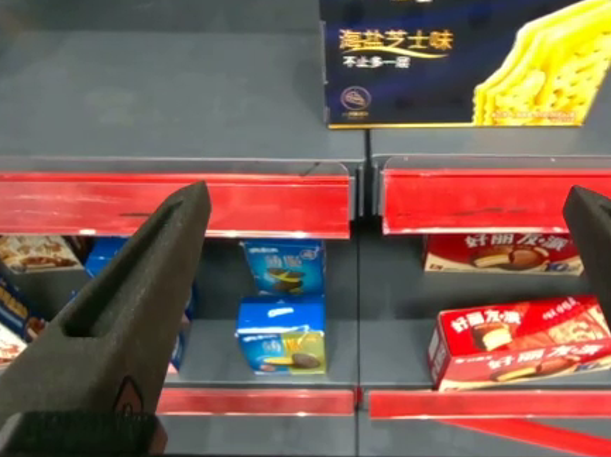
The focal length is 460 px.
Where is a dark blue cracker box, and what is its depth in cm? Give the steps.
Pixel: (280, 332)
Edges: (236, 336), (323, 334)
Apparent size = √((323 − 236)² + (336 − 334)²) = 87 px
True size ≈ 9.8 cm
Depth = focal length × true size ÷ apparent size = 460 × 9.8 ÷ 87 = 51.8 cm
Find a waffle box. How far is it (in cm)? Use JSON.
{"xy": [470, 43], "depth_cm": 23.6}
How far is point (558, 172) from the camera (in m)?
0.260
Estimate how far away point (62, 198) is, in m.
0.269
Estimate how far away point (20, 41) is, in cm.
35.1
